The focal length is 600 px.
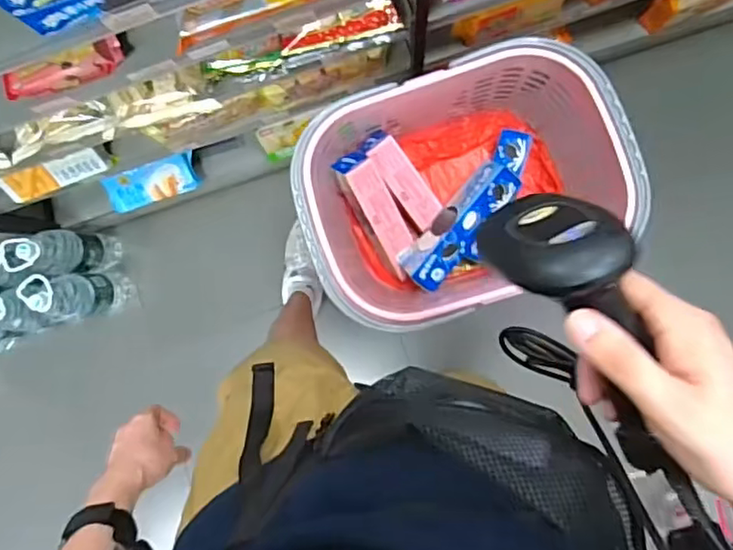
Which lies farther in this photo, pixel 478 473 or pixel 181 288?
pixel 181 288

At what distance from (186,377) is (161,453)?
98.3cm

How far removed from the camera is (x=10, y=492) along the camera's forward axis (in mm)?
1803

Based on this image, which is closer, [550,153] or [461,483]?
[461,483]

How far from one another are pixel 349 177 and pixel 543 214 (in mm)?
513

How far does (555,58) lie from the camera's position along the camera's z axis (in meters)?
0.76

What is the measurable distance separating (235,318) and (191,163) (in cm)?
47.9

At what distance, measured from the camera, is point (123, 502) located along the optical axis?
597 millimetres

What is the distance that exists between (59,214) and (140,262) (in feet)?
0.75

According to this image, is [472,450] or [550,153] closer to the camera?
[472,450]

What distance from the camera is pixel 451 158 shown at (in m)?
0.98

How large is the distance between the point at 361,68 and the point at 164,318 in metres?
0.89

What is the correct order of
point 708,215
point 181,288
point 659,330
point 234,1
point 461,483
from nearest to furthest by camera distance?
point 659,330
point 461,483
point 234,1
point 181,288
point 708,215

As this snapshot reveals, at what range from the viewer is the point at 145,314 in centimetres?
154.4

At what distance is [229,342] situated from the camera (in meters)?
1.63

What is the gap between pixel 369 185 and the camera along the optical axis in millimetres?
868

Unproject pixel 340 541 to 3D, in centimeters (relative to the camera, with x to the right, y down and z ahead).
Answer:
(-1.8, 15.9, 39.1)

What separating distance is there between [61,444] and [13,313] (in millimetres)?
600

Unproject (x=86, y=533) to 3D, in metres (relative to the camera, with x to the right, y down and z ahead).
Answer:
(-0.248, 0.222, 0.545)

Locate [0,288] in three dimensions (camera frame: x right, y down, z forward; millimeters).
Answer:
(-794, 25, 1260)

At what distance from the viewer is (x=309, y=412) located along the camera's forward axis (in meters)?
0.59

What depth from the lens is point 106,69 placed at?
28.91 inches

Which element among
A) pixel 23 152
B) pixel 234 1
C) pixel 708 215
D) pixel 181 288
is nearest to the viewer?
pixel 234 1
